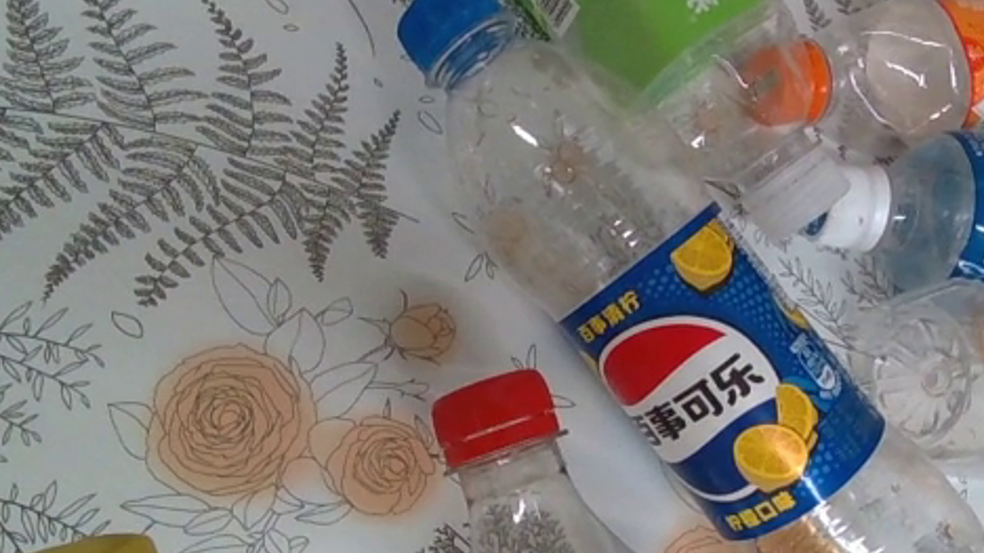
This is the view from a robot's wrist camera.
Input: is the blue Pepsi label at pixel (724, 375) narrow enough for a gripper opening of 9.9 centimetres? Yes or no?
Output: yes
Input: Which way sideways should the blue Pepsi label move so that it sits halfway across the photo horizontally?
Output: left
